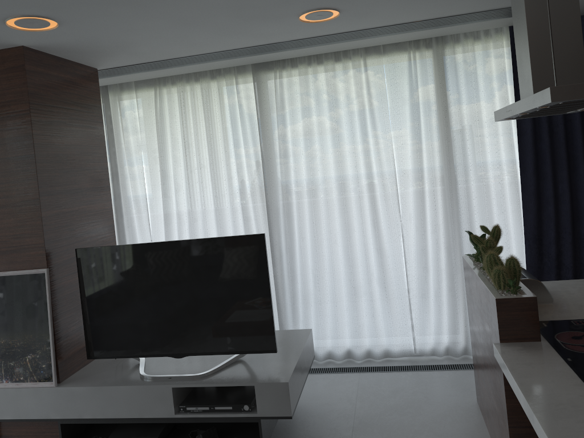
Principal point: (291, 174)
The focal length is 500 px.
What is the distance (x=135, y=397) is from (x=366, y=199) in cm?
225

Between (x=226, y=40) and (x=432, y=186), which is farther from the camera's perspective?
(x=432, y=186)

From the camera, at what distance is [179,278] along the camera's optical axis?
304cm

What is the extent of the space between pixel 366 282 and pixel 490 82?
186cm

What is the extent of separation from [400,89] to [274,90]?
1.05 m

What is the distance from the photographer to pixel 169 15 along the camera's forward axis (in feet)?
9.05

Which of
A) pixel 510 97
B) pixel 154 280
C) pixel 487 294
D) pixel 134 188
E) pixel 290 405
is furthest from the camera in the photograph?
pixel 134 188

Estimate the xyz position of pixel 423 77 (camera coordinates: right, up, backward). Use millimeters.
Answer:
(1050, 769, -4025)

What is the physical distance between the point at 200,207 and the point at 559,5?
312 cm

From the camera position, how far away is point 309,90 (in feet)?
13.8

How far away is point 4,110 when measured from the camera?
120 inches

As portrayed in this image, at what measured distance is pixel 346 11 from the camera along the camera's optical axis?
9.88 ft

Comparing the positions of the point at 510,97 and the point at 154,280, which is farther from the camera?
the point at 510,97

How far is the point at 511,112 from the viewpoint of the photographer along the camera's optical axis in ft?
8.43

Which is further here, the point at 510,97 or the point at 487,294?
the point at 510,97

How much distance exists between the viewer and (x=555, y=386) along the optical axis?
1.83 meters

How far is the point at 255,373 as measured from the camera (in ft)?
9.48

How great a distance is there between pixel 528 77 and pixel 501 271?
38.8 inches

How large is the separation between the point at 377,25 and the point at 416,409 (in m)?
2.56

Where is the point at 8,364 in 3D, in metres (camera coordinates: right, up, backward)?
(-1.72, -1.16, -3.06)

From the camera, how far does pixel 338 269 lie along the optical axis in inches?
166

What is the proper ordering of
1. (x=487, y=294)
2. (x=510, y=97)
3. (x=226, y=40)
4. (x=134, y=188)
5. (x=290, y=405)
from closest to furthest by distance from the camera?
(x=487, y=294) < (x=290, y=405) < (x=226, y=40) < (x=510, y=97) < (x=134, y=188)

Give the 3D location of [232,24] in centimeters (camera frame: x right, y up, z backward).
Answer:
(-36, 90, -304)
